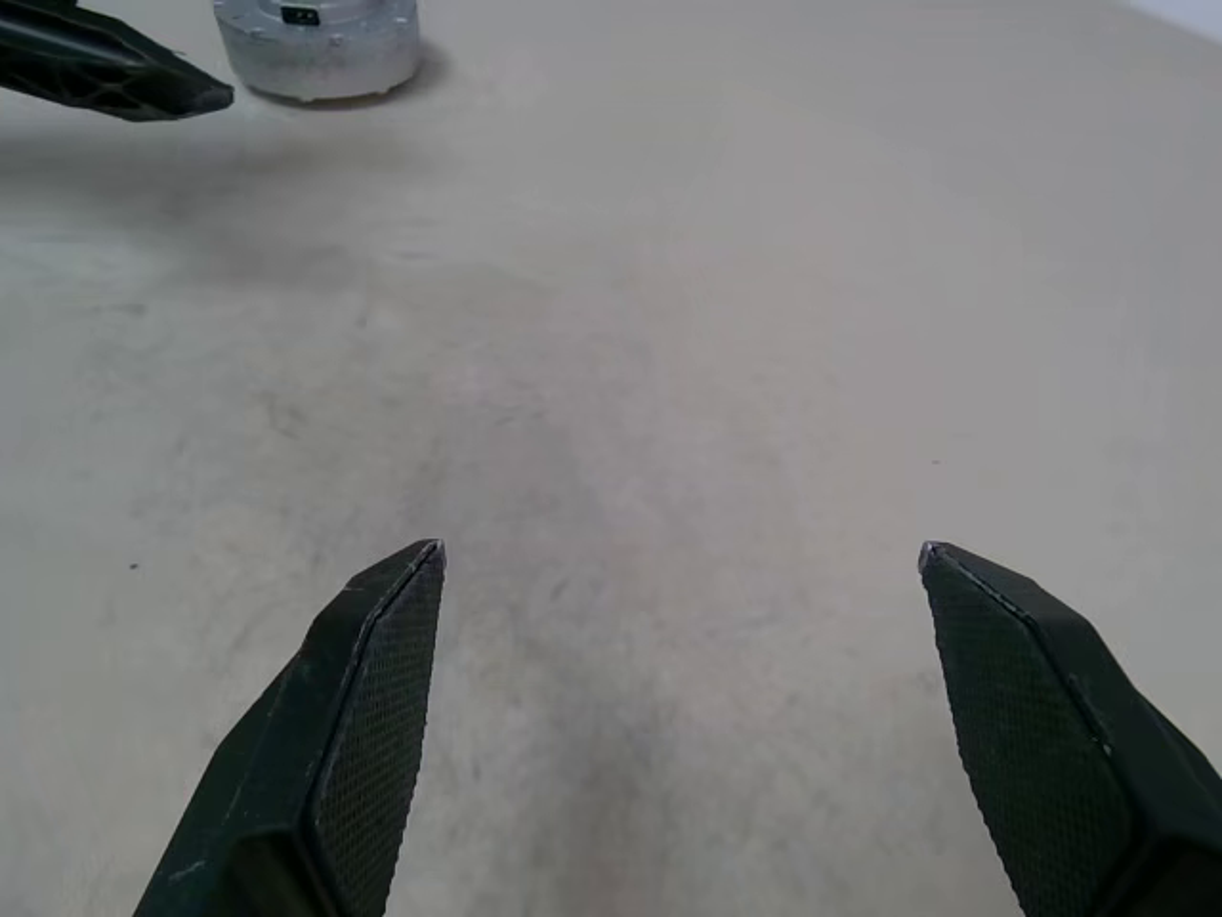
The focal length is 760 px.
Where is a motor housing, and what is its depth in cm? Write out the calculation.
Pixel: (319, 42)
Edges: (226, 51), (419, 51)
Apparent span = 419 - 226 = 193 px
Actual span ≈ 7.8 cm
Depth = focal length · actual span / apparent span = 760 · 7.8 / 193 = 30.7 cm
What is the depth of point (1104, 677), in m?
0.07
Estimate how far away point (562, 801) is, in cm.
14.3
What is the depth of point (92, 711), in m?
0.15
